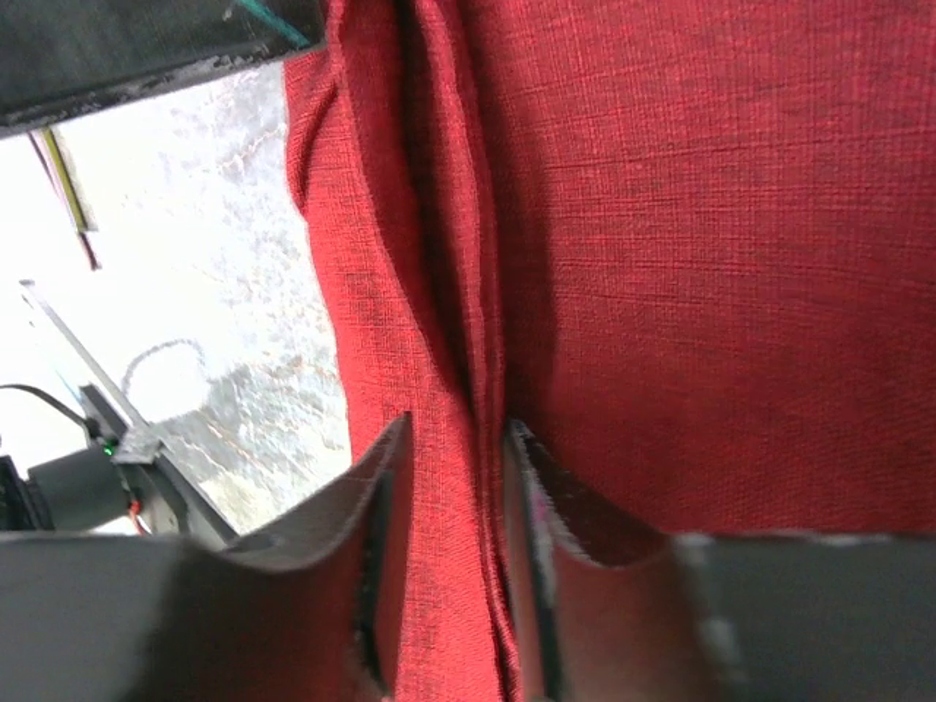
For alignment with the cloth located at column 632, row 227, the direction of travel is right.
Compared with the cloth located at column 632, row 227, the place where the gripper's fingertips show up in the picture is lower.
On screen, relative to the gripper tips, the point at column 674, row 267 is higher.
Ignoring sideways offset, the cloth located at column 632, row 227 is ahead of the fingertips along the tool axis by 0.3 inches.
